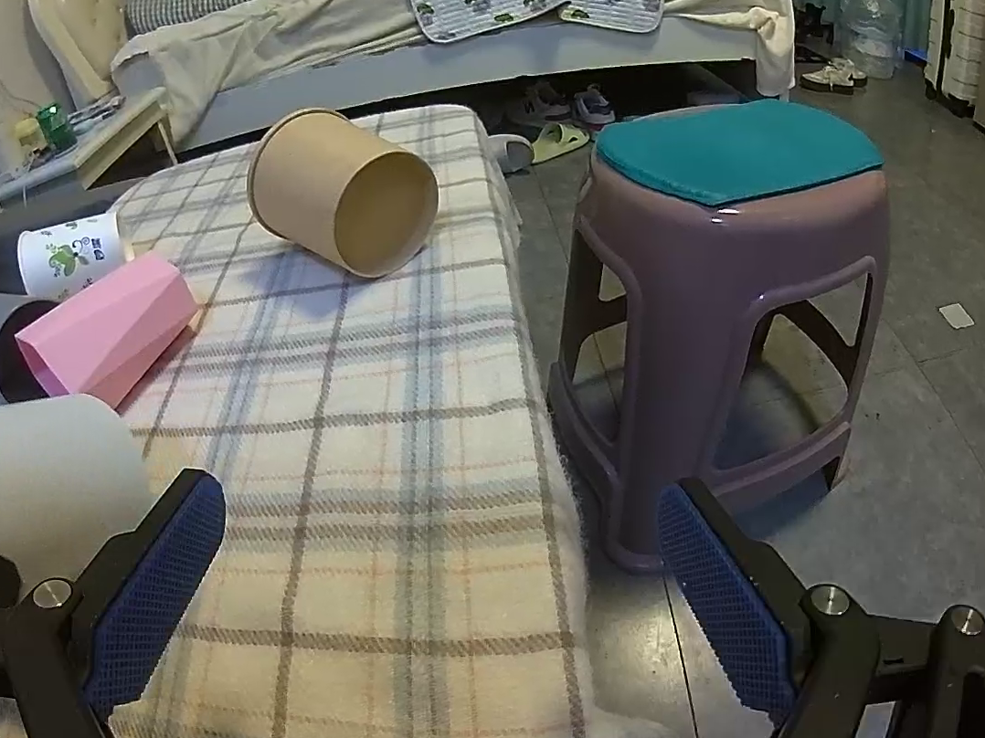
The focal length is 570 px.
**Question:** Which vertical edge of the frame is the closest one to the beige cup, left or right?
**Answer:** Left.

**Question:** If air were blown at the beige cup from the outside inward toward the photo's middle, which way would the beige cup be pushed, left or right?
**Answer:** Right.

